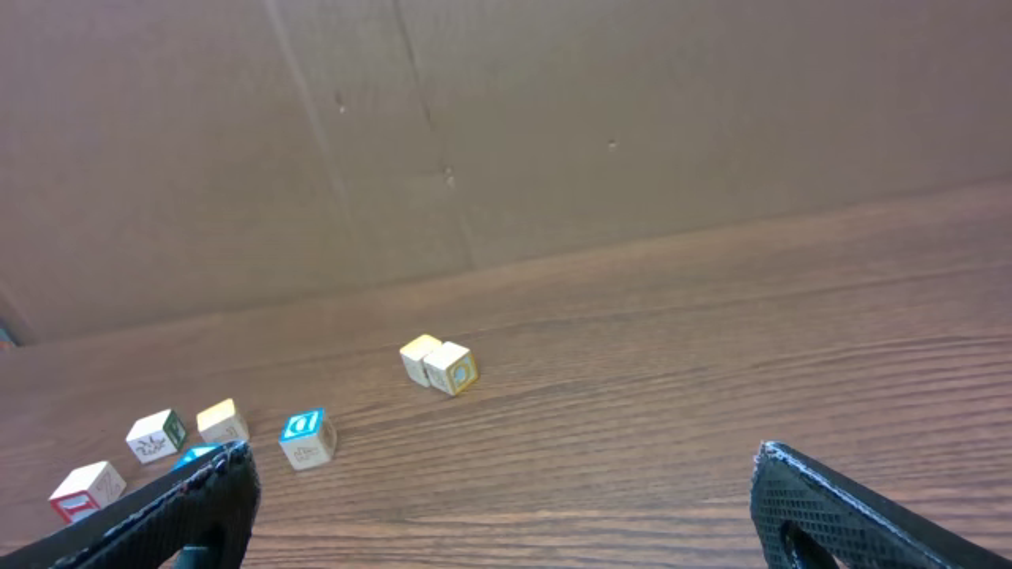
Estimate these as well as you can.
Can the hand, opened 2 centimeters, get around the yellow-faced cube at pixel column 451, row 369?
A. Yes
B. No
B

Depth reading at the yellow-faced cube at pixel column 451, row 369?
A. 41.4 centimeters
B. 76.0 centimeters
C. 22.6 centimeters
A

